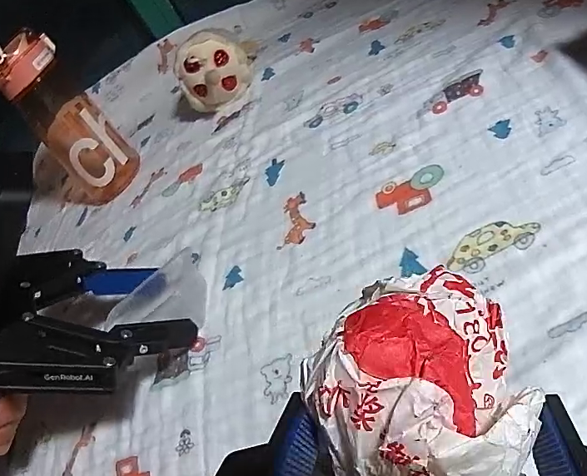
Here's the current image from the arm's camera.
[request] What's the straight distance from point column 183, row 6 over to point column 104, row 465? [inches]
[reply] 24.0 inches
[request] what is distance of point column 104, row 465 to the camera
[inches]
[reply] 11.7 inches
[request] Guess how far point column 64, row 416 is from the lens. [inches]
[reply] 14.0 inches
[request] Looking at this photo, what's the depth of point column 549, row 299? [inches]
[reply] 8.2 inches
[request] Point column 183, row 6 further away than point column 52, row 383? True or false?
[reply] True
[request] Give the 3D distance separating point column 52, row 383 and point column 64, row 416. [inches]
[reply] 5.5 inches
